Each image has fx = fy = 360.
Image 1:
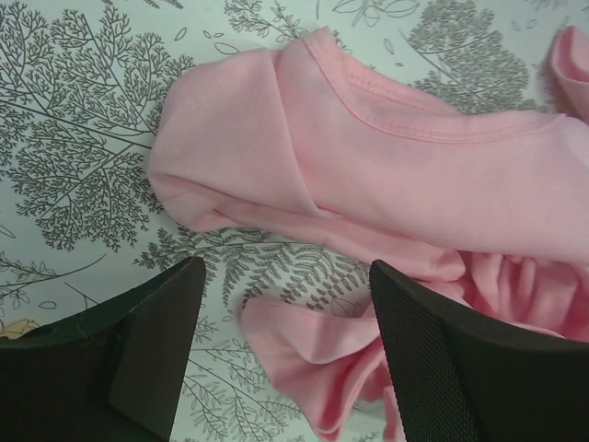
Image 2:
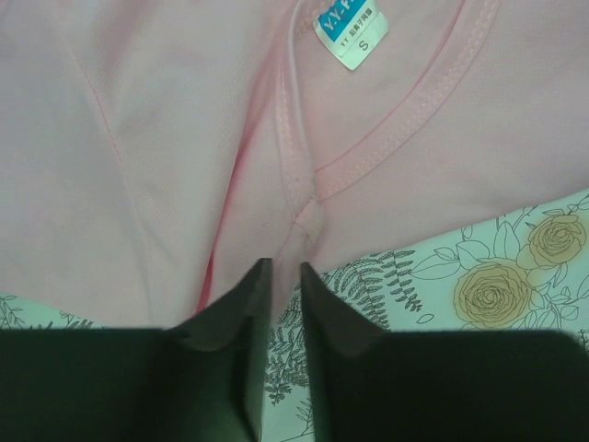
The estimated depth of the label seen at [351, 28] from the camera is 0.158 meters.
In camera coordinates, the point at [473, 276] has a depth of 0.185 meters.
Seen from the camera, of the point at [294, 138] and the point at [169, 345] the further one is the point at [294, 138].
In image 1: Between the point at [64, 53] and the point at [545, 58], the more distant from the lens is the point at [545, 58].
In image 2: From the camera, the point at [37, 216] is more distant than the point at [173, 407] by 0.158 meters.
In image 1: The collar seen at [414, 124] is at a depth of 0.166 meters.
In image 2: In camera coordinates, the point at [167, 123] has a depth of 0.175 meters.
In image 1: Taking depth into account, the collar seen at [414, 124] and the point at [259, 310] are 0.120 meters apart.
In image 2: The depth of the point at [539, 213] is 0.174 meters.
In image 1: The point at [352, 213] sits 0.170 meters from the camera.
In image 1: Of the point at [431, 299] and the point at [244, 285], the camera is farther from the point at [244, 285].
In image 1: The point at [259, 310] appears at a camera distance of 0.191 meters.
